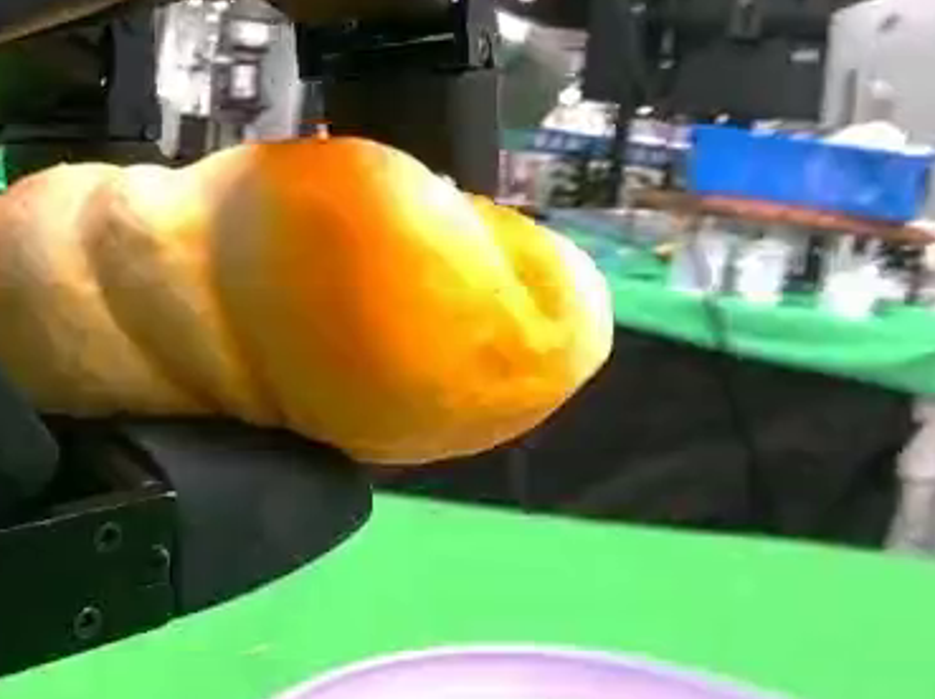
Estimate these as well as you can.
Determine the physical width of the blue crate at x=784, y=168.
Approx. 6.7 cm.
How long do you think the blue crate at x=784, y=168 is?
Approx. 23.7 cm.
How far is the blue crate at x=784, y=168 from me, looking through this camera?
Approx. 101.8 cm.
